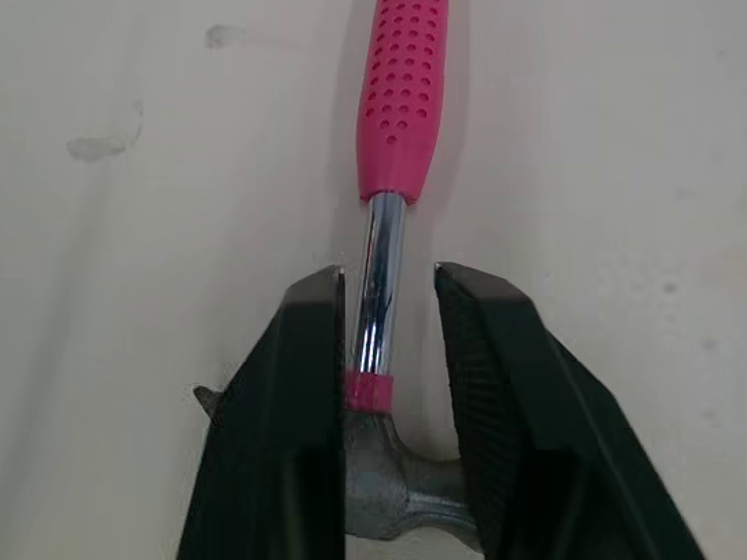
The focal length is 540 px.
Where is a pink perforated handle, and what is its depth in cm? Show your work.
Pixel: (403, 91)
Edge pixels: (370, 44), (444, 53)
Size in pixels = √((444 - 370)² + (53 - 44)²) = 75 px
Real size ≈ 2.0 cm
Distance = focal length · real size / size in pixels = 540 · 2.0 / 75 = 14.4 cm
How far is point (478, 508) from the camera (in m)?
0.07
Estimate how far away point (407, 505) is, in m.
0.09
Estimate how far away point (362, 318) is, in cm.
11.1
